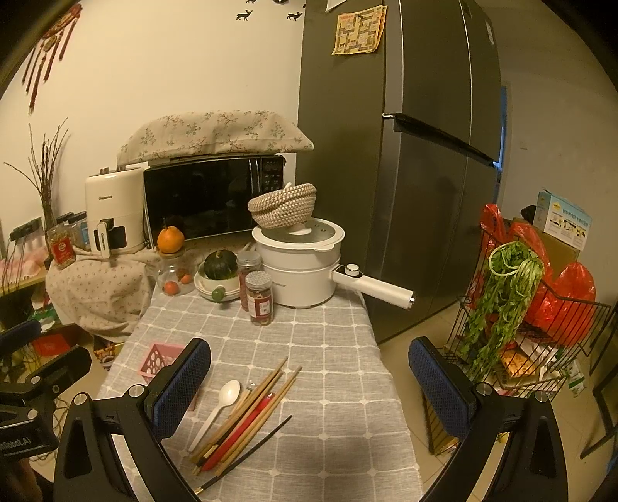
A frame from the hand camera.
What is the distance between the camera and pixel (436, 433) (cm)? About 47.3cm.
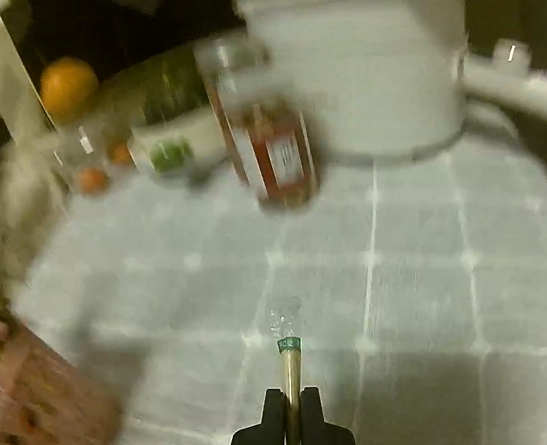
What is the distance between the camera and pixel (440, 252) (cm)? About 22.9cm.
